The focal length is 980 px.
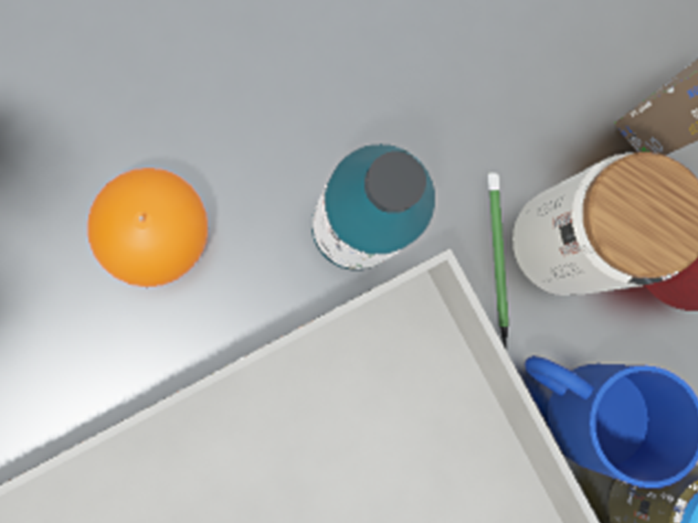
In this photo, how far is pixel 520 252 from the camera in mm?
671

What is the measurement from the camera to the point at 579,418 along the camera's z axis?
0.62m

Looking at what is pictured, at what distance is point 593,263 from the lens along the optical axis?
559 mm

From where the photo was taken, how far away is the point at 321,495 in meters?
0.66

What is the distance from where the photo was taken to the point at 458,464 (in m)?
0.67

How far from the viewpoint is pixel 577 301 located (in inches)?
27.24
